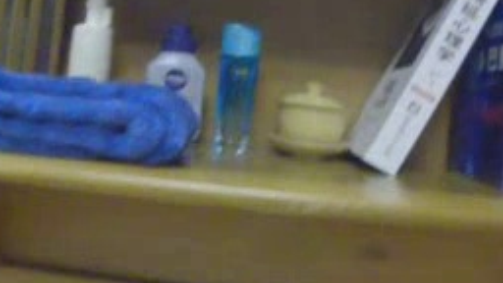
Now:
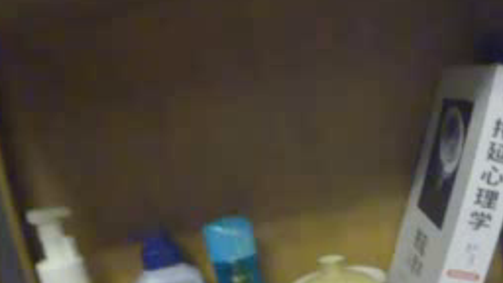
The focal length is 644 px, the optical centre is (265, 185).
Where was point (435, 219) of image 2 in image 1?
[407, 65]
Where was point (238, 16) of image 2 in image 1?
out of view
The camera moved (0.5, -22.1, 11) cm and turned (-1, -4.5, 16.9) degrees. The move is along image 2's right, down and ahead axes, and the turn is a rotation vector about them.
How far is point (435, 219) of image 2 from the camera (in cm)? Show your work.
In image 1: (407, 65)
Lens distortion: too large to triangulate
Depth ≈ 49.7 cm
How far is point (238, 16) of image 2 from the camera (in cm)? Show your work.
In image 1: out of view, so can't triangulate
Depth ≈ 58.5 cm
